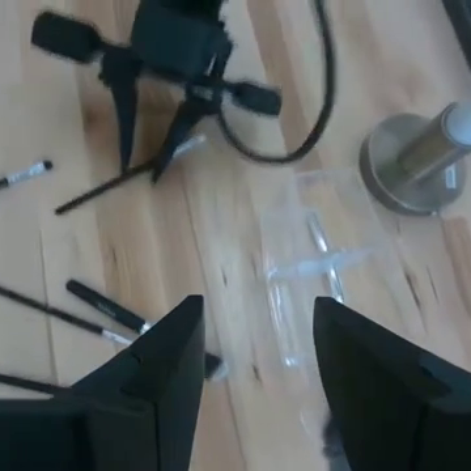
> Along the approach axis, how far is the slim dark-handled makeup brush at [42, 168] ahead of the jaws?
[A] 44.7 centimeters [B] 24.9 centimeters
B
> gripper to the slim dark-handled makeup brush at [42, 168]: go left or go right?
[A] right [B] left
B
